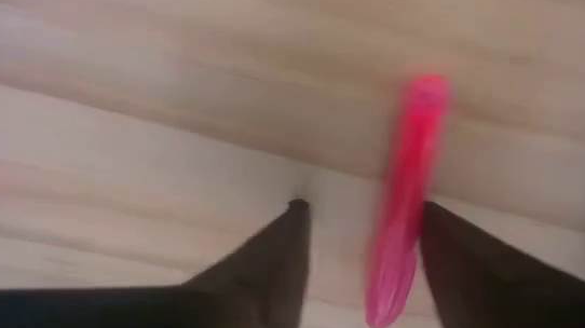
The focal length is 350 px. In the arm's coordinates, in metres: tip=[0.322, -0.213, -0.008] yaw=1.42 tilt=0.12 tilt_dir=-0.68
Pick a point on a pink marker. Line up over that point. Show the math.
Pink marker: pixel (407, 197)
Going straight down, the gripper lands at: (367, 215)
Gap right in the image: about 0.012 m
Gap up in the image: about 0.009 m
Image right, in the arm's axes = (cos(yaw), sin(yaw)) = (cos(1.42), sin(1.42)) = (0.150, 0.989)
Image up, in the arm's axes = (-sin(yaw), cos(yaw)) = (-0.989, 0.150)
Move = gap right * image right + gap up * image up = 0.012 * (0.150, 0.989) + 0.009 * (-0.989, 0.150) = (-0.007, 0.013) m
Goal = tip + move = (0.322, -0.213) + (-0.007, 0.013) = (0.315, -0.200) m
Distance to move = sqrt((-0.007)^2 + 0.013^2) = 0.015 m
Lined up before moving (within 0.02 m)? 0.015 < 0.02, so yes
